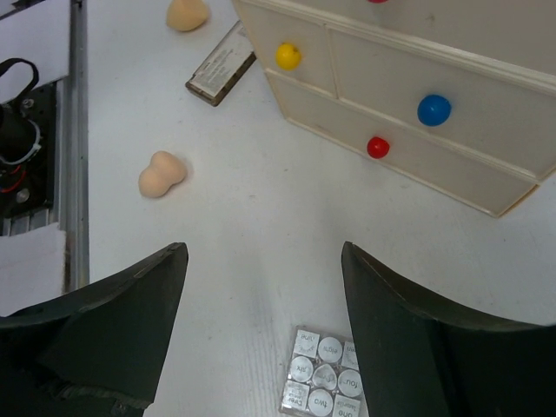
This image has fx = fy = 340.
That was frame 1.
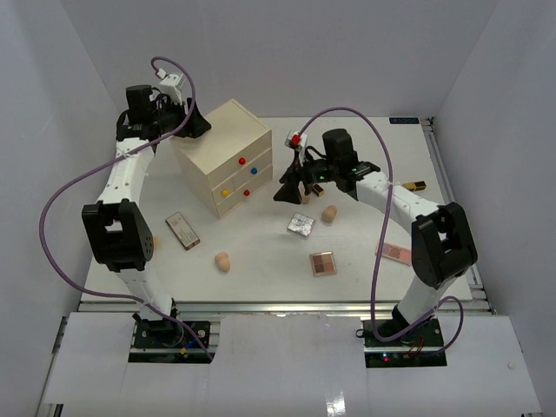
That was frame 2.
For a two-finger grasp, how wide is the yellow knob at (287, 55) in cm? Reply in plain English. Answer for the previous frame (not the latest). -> A grasp on the yellow knob at (287, 55) requires a jaw opening of about 1.9 cm.
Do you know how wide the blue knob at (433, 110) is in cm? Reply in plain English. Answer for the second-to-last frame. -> The blue knob at (433, 110) measures 1.9 cm across.
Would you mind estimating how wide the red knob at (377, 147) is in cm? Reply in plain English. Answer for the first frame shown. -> Side to side, the width of the red knob at (377, 147) is about 1.8 cm.
